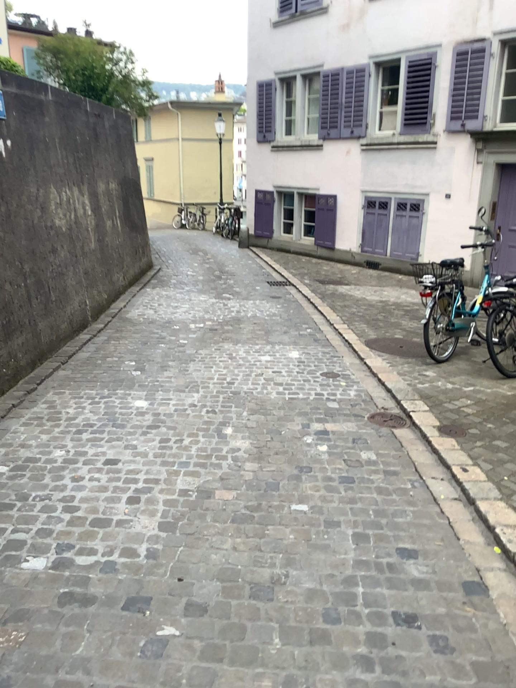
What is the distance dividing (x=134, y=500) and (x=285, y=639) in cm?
112

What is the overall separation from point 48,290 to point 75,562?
309 centimetres

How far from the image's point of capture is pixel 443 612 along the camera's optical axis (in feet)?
7.04

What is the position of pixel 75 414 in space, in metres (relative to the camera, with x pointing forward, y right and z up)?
(3.81, -1.22, -0.52)

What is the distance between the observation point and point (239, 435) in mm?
3619

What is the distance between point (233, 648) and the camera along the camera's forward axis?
6.29 ft

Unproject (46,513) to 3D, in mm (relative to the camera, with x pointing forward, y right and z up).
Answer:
(2660, -995, -833)

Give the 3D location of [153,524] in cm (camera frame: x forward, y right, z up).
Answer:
(262, -48, -87)

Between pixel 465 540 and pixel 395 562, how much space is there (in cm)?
42

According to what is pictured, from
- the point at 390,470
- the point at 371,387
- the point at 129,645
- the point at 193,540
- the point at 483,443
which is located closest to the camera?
the point at 129,645

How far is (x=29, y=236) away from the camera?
4.75m

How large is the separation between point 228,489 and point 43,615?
1.14 metres

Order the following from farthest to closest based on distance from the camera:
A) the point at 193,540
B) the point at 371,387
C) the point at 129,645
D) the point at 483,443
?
the point at 371,387
the point at 483,443
the point at 193,540
the point at 129,645

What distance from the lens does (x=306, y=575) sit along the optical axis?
7.62 feet

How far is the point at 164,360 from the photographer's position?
4922mm

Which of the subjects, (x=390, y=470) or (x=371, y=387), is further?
(x=371, y=387)

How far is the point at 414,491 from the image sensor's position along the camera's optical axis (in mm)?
3035

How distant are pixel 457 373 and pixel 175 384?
2410mm

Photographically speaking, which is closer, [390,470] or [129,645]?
[129,645]

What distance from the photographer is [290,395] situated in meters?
4.36

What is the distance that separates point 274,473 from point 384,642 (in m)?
1.27

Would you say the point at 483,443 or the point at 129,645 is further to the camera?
the point at 483,443

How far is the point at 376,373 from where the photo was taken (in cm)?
489
